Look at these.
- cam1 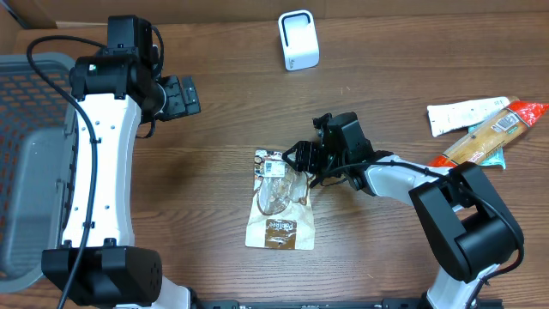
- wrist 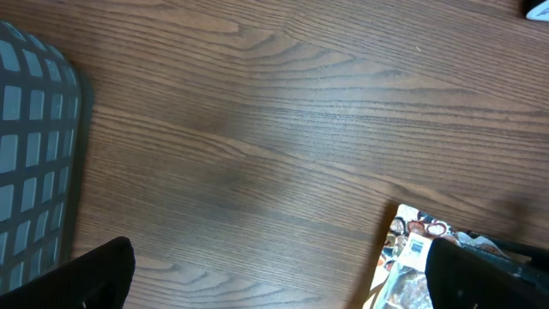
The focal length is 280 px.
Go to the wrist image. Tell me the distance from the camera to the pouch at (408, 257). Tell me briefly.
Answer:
13 inches.
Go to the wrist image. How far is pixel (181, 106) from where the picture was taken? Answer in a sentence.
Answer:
Its depth is about 12 inches.
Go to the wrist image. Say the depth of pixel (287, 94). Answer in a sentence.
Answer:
I'd estimate 12 inches.
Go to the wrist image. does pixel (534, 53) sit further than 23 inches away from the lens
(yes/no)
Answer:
No
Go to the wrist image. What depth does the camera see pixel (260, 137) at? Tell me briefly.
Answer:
Depth: 12 inches.
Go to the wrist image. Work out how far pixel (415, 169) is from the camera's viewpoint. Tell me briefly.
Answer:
13 inches from the camera.
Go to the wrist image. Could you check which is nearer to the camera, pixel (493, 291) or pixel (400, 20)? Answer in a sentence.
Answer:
Pixel (493, 291) is closest.
